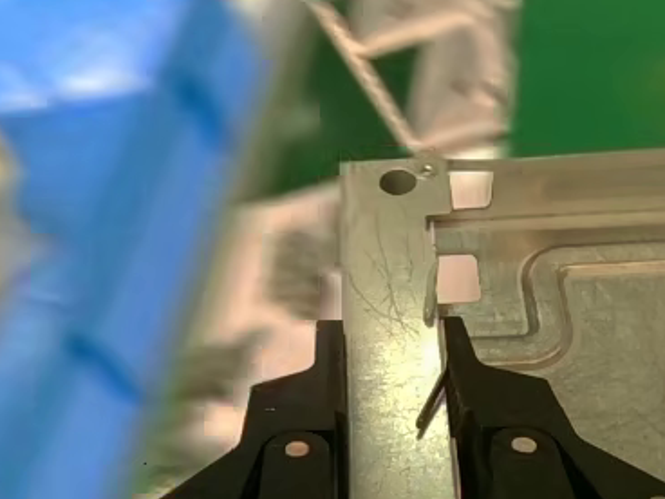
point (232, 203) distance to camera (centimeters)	32.7
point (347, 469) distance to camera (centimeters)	13.1
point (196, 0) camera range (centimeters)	31.2
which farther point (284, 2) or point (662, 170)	point (284, 2)
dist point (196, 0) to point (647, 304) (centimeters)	21.0
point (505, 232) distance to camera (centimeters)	19.9
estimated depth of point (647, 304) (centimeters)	18.2
